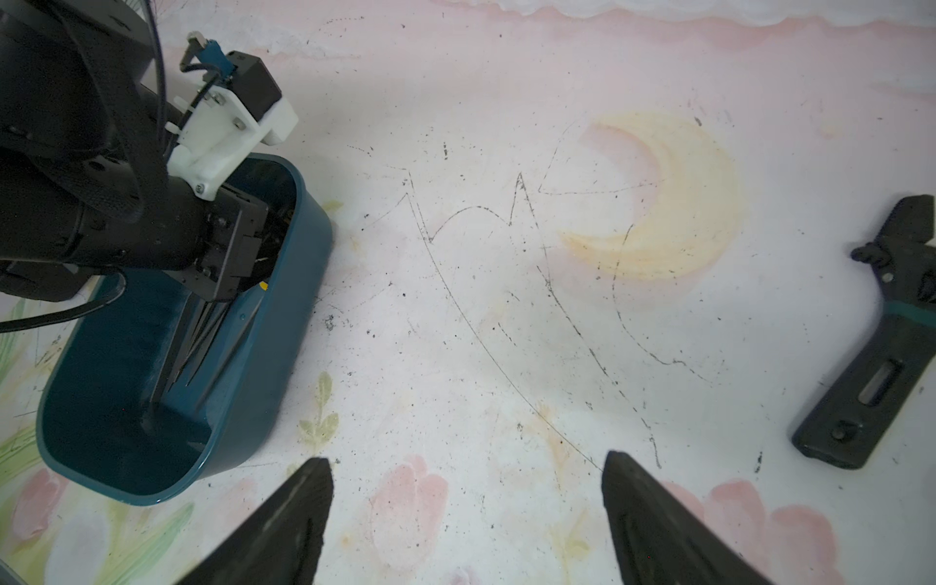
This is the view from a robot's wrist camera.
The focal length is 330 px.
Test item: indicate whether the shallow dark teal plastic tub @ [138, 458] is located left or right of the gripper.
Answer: left
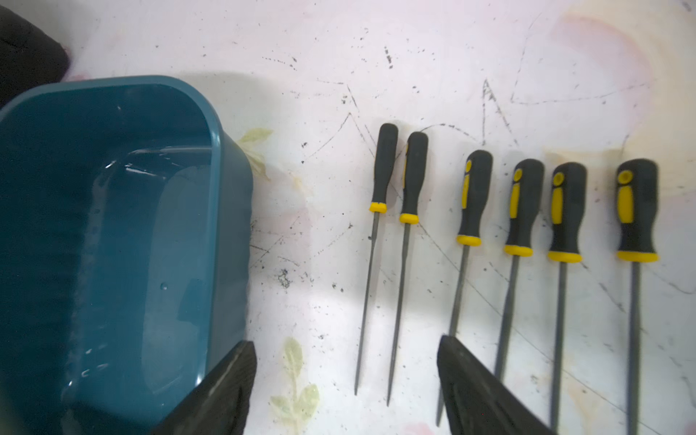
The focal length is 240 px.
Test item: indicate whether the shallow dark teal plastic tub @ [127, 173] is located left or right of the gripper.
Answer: left
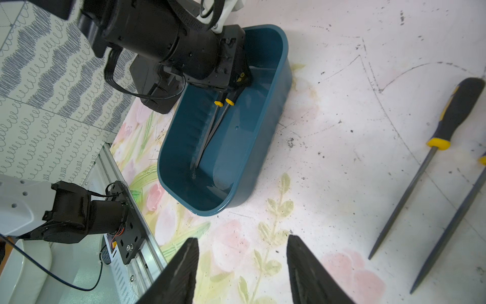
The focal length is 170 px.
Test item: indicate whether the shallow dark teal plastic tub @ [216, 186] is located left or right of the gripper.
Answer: left
